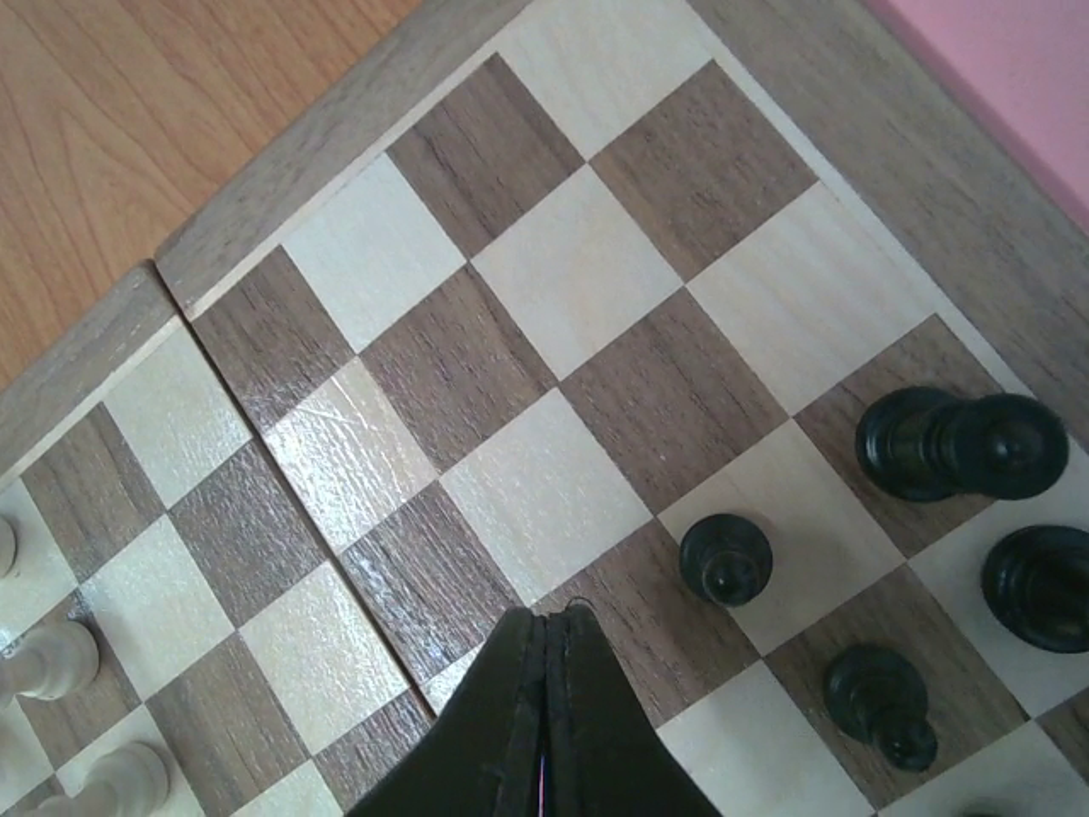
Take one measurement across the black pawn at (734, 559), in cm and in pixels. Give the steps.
Real size ~ 1.5 cm
Edge pixels: (681, 559), (771, 559)
Size in pixels = 771 - 681 = 90 px
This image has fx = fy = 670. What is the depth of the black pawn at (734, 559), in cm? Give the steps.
Distance from the camera = focal length * real size / size in pixels = 670 * 1.5 / 90 = 11.2 cm
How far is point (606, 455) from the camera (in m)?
0.124
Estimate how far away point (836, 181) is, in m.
0.117
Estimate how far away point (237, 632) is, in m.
0.140
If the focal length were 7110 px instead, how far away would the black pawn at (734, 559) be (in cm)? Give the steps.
Distance from the camera = focal length * real size / size in pixels = 7110 * 1.5 / 90 = 118.5 cm
